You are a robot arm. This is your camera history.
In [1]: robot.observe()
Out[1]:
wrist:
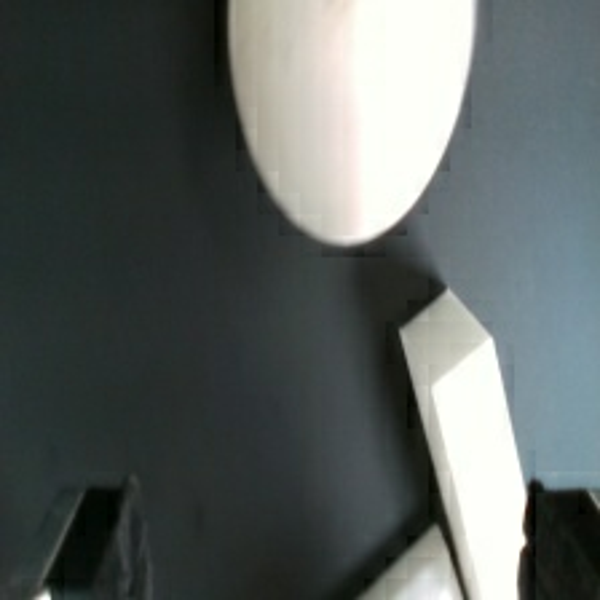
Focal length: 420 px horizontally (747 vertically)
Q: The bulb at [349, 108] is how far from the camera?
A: 9.2 cm
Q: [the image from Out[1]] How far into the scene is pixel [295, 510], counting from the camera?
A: 16.8 cm
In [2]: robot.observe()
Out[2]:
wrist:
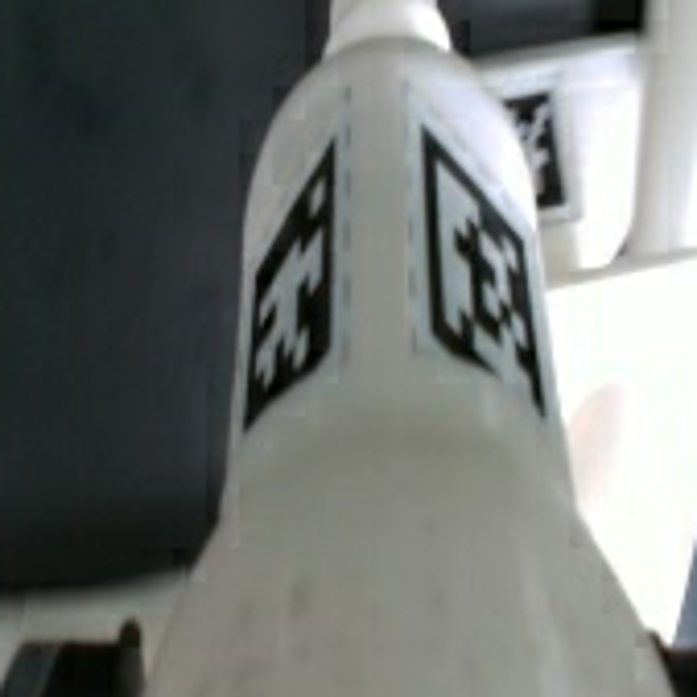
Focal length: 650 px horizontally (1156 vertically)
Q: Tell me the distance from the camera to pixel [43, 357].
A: 19.1 cm
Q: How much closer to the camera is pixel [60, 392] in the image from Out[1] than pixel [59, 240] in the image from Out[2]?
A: 3.6 cm
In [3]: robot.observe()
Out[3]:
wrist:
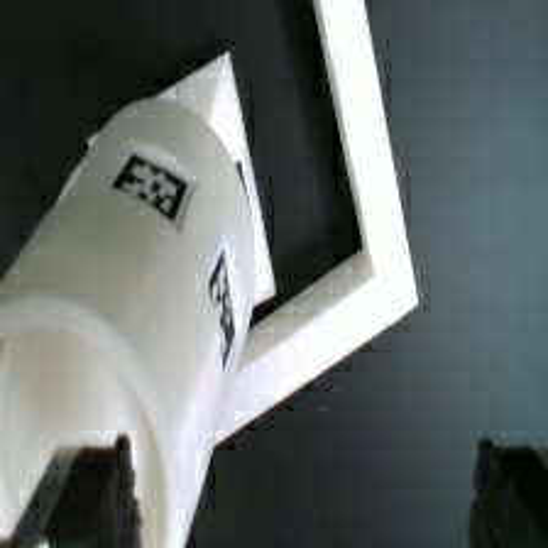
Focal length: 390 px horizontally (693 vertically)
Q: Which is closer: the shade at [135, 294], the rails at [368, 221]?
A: The shade
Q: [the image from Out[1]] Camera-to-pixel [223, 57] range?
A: 13.5 cm
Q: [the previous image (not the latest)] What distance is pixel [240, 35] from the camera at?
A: 18.2 cm
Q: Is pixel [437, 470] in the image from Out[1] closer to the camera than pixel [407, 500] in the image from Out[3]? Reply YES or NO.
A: YES
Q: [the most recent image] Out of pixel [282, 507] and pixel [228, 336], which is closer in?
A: Pixel [228, 336]
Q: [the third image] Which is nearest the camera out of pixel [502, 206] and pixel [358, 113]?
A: Pixel [358, 113]
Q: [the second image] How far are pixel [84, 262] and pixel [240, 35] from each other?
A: 5.8 cm
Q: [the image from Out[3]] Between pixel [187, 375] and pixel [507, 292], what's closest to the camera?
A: Pixel [187, 375]
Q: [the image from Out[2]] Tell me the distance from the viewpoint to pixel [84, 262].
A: 18.7 cm
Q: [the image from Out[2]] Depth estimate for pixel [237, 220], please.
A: 19.4 cm
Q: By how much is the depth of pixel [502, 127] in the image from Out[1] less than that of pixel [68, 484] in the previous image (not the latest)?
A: 5.3 cm
